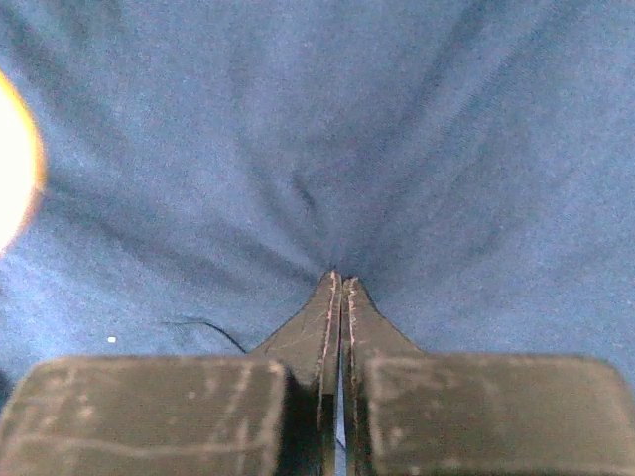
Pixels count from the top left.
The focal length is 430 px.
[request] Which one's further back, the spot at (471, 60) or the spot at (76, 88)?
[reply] The spot at (76, 88) is further away.
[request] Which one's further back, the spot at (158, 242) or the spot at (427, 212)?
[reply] The spot at (158, 242) is further away.
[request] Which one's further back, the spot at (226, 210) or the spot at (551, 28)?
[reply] The spot at (226, 210) is further away.
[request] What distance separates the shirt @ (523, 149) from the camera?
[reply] Approximately 12.3 centimeters.
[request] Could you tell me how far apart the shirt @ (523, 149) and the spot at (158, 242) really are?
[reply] Best guess: 12.9 centimeters.
